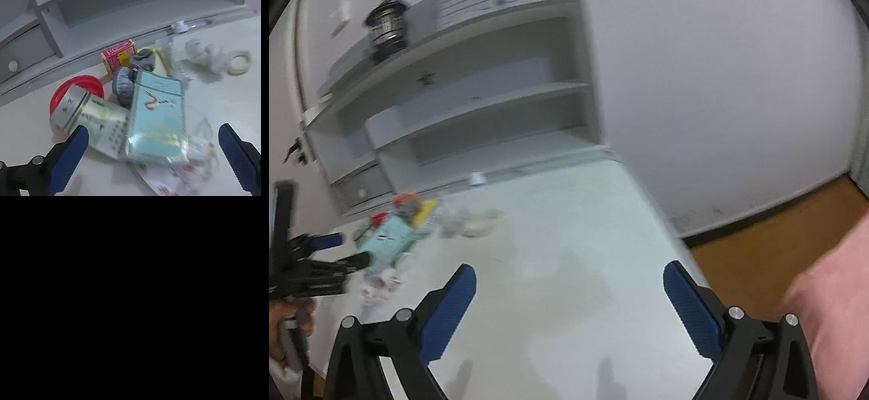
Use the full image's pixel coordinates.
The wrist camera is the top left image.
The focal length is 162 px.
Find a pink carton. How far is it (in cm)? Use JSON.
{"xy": [119, 56], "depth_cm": 22.7}
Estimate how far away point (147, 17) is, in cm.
37.0
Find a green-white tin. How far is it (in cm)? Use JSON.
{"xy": [90, 117], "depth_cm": 17.4}
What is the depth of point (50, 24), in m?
0.256
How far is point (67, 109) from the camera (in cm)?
16.8
